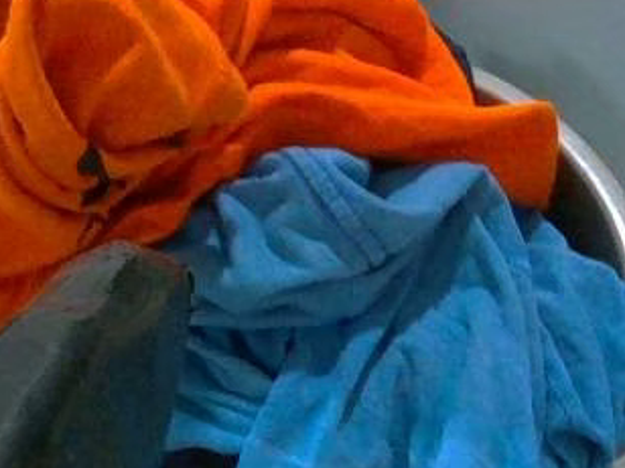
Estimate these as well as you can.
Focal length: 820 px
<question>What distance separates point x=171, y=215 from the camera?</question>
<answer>26.2 centimeters.</answer>
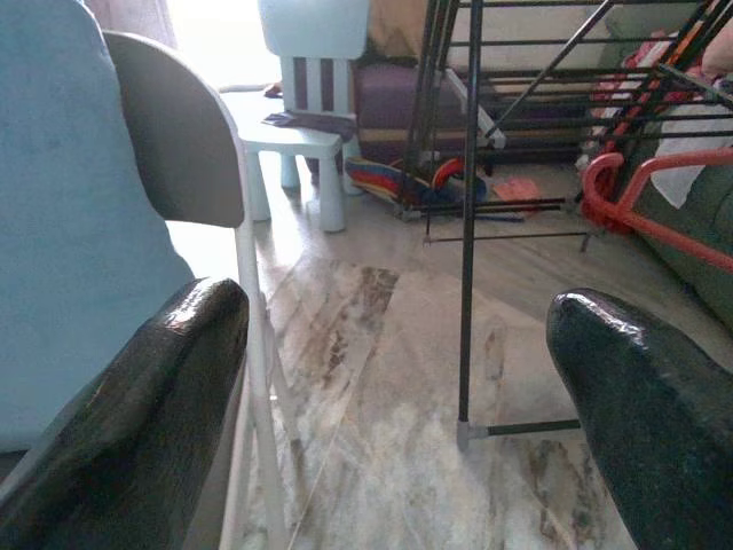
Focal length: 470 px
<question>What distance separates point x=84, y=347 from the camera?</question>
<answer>40.7 centimeters.</answer>
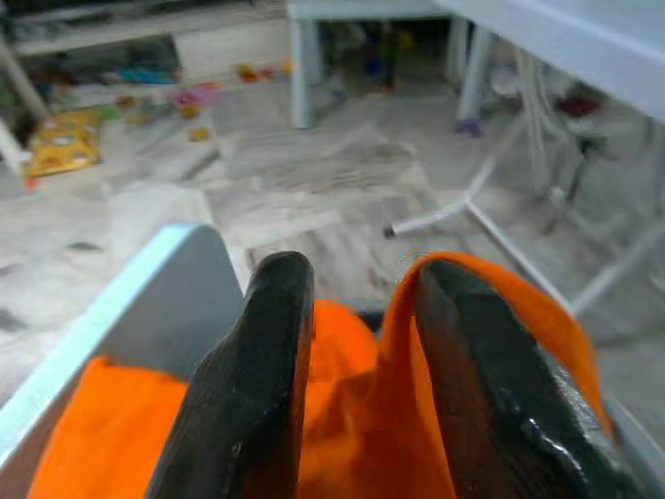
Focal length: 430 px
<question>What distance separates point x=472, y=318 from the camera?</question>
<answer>7.0 centimeters.</answer>
